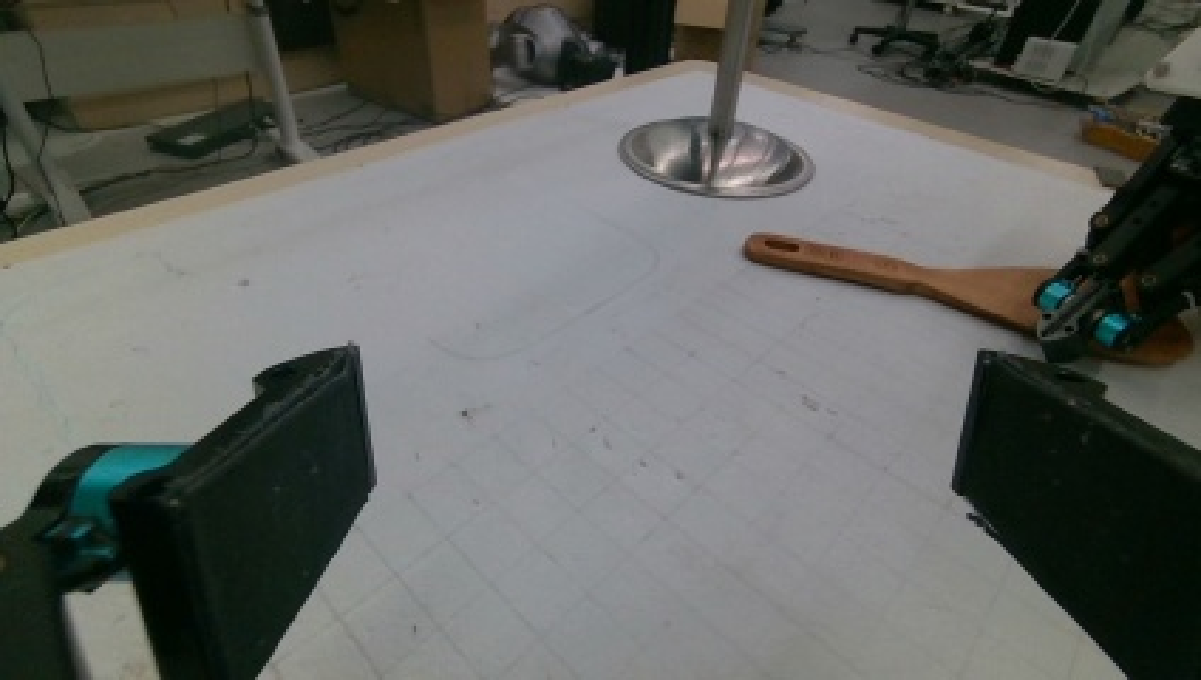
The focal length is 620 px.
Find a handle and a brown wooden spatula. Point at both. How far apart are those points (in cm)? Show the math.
Handle: pixel (873, 270), depth ≈ 34.3 cm
Brown wooden spatula: pixel (989, 293), depth ≈ 33.4 cm
Gap in the image plane ≈ 6.2 cm
Depth gap = 34.3 - 33.4 = 0.9 cm
Straight-line distance = sqrt(gap in the image plane^2 + depth gap^2) = sqrt(6.2^2 + 0.9^2) = 6.3 cm
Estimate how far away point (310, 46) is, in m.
2.333
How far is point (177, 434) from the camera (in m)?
0.241
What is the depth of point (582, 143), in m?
0.489
